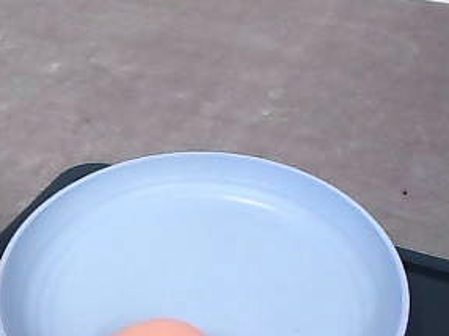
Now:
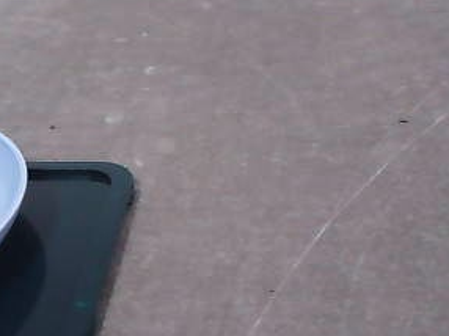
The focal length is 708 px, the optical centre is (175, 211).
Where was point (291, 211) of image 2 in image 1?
out of view
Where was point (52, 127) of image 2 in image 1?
[405, 194]
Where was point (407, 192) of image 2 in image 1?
out of view
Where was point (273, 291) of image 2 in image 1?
out of view
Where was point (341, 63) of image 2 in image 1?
out of view
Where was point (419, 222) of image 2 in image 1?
out of view
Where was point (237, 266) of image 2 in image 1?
out of view
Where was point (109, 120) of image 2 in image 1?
out of view
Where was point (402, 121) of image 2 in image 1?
out of view
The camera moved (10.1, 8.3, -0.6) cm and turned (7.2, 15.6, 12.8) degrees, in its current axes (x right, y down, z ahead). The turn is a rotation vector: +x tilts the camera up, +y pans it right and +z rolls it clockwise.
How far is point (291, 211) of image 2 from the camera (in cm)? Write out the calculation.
Match in image 1: out of view, so can't triangulate
Estimated depth ≈ 37.2 cm
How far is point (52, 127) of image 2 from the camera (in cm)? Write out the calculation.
Match in image 1: (405, 194)
Lens distortion: small
Corrected for the turn = (405, 194) rotated by (-7.2, -15.6, -12.8) degrees = (207, 254)
Disparity in x = 207 − 52 = 155 px
Pixels from centre = 207 − 175 = 32 px
Depth = (focal length × move right − pixels from centre × move ahead) ÷ disparity = (708 × 10.1 − 32 × (-0.6)) ÷ 155 = (7150.8 − (-19.2)) ÷ 155 = 7170 ÷ 155 = 46.3 cm
